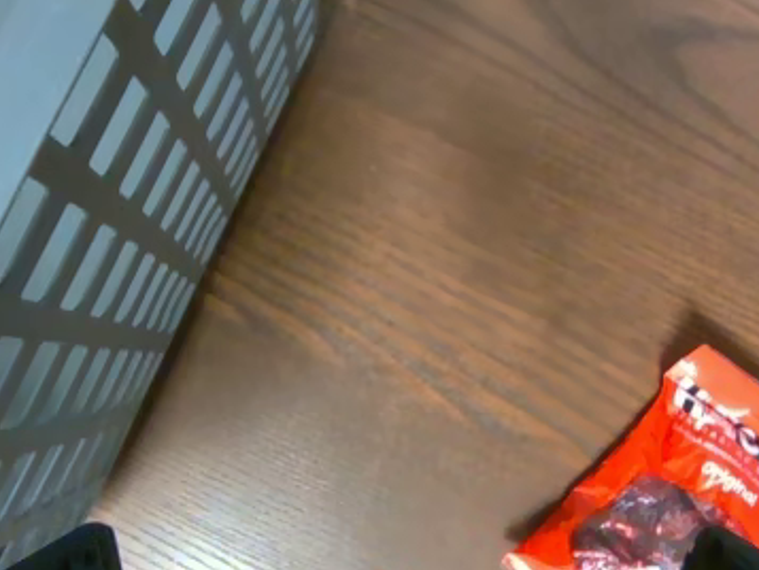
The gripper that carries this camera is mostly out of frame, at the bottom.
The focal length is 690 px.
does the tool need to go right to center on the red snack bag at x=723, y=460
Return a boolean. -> True
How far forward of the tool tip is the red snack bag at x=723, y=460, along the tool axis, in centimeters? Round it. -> 21 centimeters.
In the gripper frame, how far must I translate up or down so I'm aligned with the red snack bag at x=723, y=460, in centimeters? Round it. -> Down by 14 centimeters.
